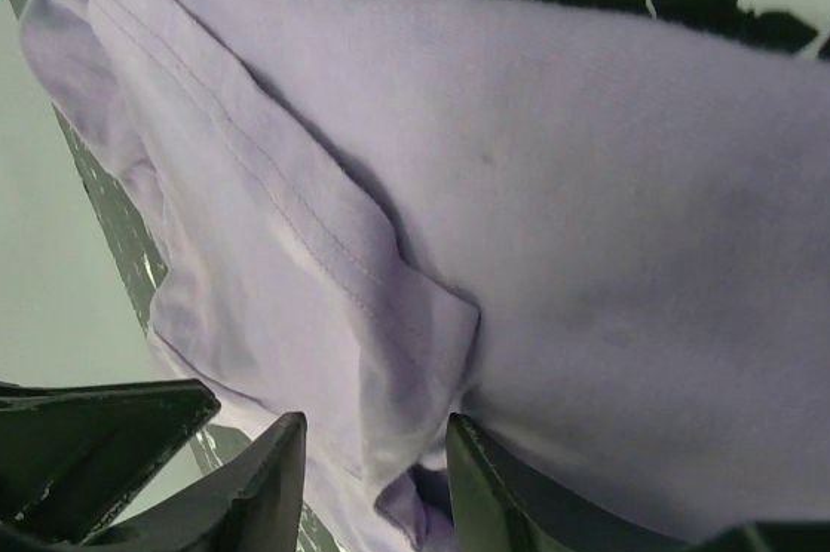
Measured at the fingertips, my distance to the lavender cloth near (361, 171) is 6 centimetres.
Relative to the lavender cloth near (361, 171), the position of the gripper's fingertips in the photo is lower.
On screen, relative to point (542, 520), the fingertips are higher.
